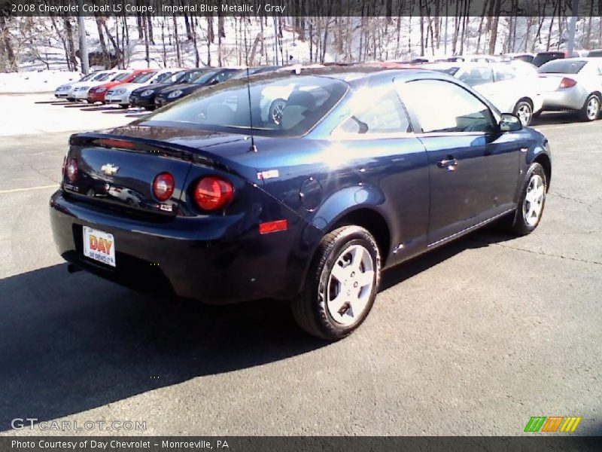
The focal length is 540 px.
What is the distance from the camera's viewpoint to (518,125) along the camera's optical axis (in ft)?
15.3

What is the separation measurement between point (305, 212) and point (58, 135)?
45.0 ft

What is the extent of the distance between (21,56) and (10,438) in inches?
2849

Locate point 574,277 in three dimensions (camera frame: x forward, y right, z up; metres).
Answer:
(4.16, 2.12, -0.40)

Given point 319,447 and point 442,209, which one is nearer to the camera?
point 319,447

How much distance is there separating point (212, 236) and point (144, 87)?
20.7 meters

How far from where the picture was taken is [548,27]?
74.1 m

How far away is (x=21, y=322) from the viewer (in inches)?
134

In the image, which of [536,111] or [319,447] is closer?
[319,447]

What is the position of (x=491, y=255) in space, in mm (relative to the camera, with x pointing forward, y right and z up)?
(4688, 1667, -253)

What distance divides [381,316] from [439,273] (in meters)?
0.94

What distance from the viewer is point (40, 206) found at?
6.36 metres

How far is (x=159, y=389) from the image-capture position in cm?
272

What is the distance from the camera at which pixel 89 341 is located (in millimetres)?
3178

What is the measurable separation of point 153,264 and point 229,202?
0.51 m

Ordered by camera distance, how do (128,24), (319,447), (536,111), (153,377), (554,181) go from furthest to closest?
(128,24) > (536,111) > (554,181) > (153,377) > (319,447)

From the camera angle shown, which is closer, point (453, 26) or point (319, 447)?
point (319, 447)

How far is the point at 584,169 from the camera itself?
8.33m

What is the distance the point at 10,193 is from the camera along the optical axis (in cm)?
708

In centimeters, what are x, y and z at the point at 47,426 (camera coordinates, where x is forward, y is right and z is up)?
(243, -115, -91)

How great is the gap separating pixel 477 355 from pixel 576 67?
1426 cm

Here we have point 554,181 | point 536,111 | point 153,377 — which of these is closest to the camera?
point 153,377

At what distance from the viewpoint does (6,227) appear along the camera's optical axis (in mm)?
5484
